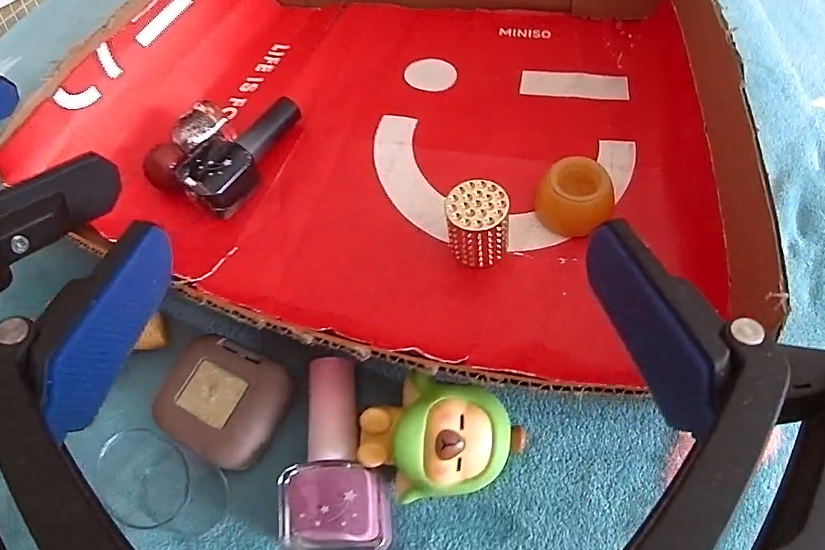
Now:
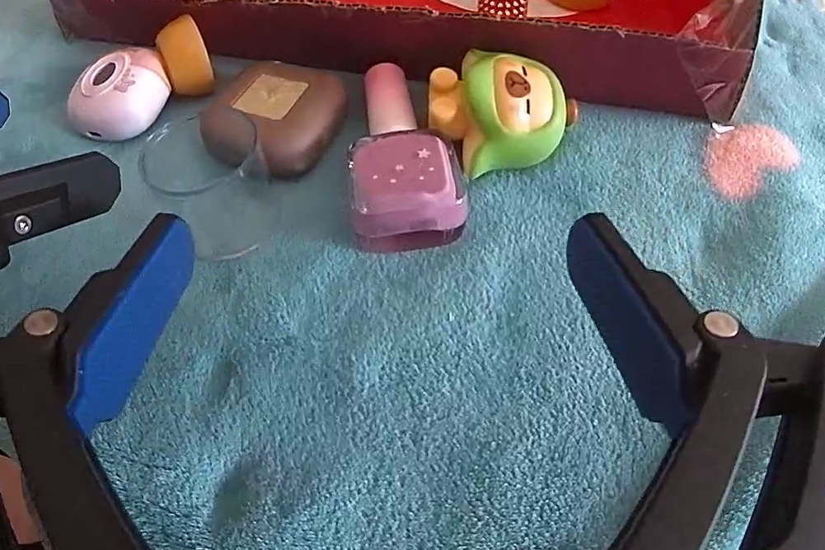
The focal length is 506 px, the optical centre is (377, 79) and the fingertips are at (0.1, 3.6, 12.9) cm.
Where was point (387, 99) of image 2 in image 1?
[326, 413]
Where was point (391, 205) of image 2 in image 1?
[316, 543]
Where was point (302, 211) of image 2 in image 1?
[248, 503]
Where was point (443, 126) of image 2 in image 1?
[373, 465]
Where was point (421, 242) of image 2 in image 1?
out of view
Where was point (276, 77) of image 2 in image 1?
[218, 367]
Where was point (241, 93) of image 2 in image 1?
[184, 384]
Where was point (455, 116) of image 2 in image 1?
[384, 464]
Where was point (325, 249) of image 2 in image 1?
[268, 544]
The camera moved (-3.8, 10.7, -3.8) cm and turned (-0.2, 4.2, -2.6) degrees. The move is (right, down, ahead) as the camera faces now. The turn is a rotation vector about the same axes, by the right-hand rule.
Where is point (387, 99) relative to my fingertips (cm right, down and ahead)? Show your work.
Same point in image 1: (326, 413)
Lens distortion: too large to triangulate
Estimated depth ≈ 18.4 cm
Right of the camera = (x - centre x) · depth / focal length = (387 - 377) · 18.4 / 506 = 0.4 cm
Down from the camera = (y - centre y) · depth / focal length = (99 - 79) · 18.4 / 506 = 0.7 cm
Offset = (right, down, depth) - fingertips = (0.4, 0.7, 18.4) - (0.1, 3.6, 12.9) = (0.3, -2.9, 5.5) cm
Would closing now pinch that exact spot? no
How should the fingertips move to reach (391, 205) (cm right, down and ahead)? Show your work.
Same point in image 1: (316, 543)
Lens distortion: too large to triangulate
Estimated depth ≈ 14.3 cm
Right of the camera = (x - centre x) · depth / focal length = (391 - 377) · 14.3 / 506 = 0.4 cm
Down from the camera = (y - centre y) · depth / focal length = (205 - 79) · 14.3 / 506 = 3.6 cm
Offset = (right, down, depth) - fingertips = (0.4, 3.6, 14.3) - (0.1, 3.6, 12.9) = (0.3, 0.0, 1.4) cm
Would closing now pinch that exact spot? maybe
